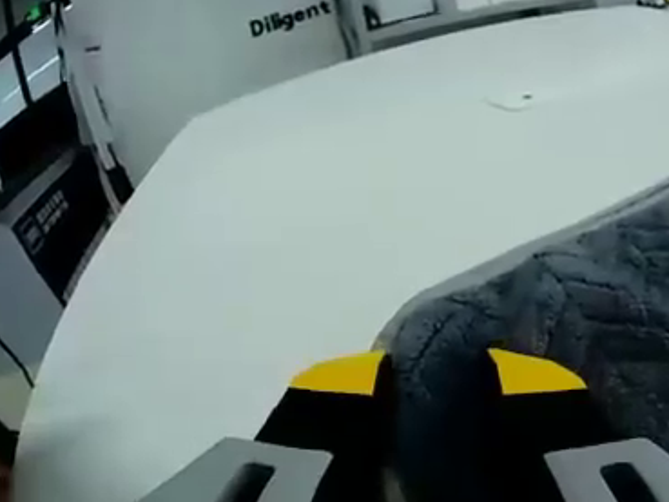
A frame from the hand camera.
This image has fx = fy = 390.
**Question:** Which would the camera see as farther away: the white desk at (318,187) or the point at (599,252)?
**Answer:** the white desk at (318,187)

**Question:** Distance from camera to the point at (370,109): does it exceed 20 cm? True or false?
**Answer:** true

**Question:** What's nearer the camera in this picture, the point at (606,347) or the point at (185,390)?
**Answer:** the point at (606,347)

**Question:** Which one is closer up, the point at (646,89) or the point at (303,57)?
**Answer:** the point at (646,89)

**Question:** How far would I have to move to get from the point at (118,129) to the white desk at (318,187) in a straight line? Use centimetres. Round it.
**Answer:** 240 cm

